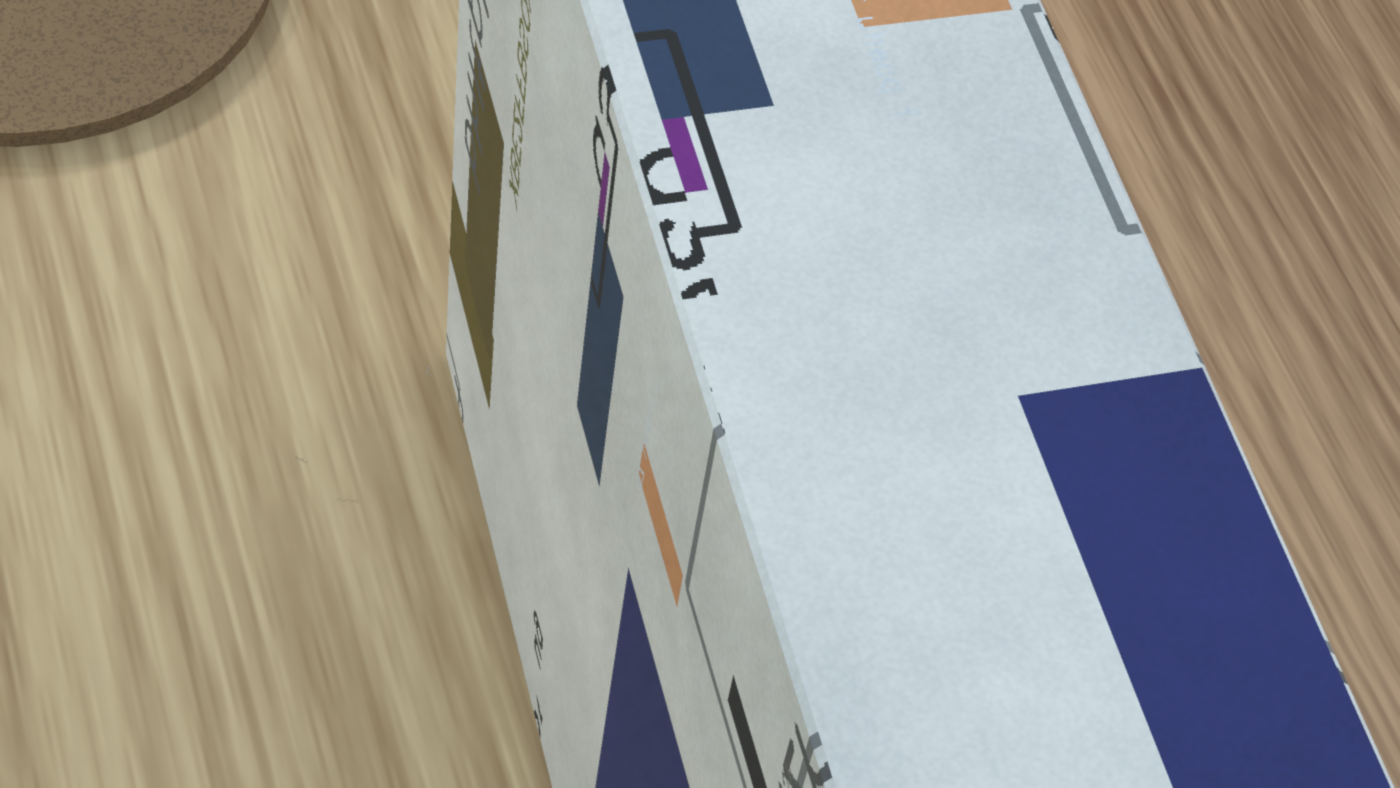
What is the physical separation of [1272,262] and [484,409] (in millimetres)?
1087

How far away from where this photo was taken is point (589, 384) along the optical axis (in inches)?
13.54

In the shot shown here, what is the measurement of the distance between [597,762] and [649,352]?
0.321ft

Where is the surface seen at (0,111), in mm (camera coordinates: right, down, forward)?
(-136, -55, 498)

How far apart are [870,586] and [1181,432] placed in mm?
42

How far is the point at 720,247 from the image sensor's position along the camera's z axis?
0.292 m

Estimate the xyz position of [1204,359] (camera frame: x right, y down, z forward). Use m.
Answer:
(0.278, -0.019, 1.415)

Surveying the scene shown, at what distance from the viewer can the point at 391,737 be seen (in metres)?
0.431

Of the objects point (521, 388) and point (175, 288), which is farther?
point (175, 288)

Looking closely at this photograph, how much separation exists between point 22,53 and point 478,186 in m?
0.141

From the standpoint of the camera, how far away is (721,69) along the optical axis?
308mm

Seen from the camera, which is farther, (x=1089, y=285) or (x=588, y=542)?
(x=588, y=542)

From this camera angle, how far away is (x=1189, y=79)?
1541 mm

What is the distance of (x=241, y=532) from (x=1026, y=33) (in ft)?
0.636

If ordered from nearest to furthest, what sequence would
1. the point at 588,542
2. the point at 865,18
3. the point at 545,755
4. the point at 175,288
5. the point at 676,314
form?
the point at 676,314 < the point at 865,18 < the point at 588,542 < the point at 545,755 < the point at 175,288

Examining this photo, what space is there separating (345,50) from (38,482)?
0.388ft

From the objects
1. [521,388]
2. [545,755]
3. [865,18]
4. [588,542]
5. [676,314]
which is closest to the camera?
[676,314]

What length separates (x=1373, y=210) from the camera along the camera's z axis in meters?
1.494

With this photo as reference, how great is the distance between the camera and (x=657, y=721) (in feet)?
1.089

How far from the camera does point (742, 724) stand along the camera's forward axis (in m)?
0.285

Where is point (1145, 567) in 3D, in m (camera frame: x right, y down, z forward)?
(0.047, 0.018, 0.272)

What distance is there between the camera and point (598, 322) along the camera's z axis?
332mm
